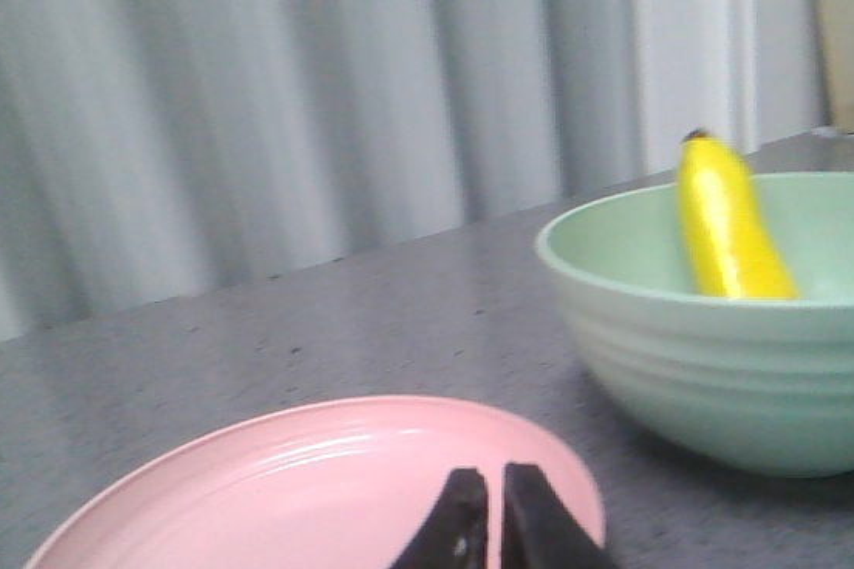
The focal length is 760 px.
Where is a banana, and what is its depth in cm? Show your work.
Location: (724, 224)
Opposite edges: (682, 239), (758, 209)
Apparent size = √((758 − 682)² + (239 − 209)²) = 82 px
Actual size ≈ 3.9 cm
Depth = focal length × actual size ÷ apparent size = 760 × 3.9 ÷ 82 = 36.1 cm
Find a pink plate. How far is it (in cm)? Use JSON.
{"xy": [228, 541], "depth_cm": 30.1}
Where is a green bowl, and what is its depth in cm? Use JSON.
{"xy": [768, 356], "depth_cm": 23.8}
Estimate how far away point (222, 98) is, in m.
0.636
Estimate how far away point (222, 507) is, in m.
0.320
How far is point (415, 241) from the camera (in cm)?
72.4
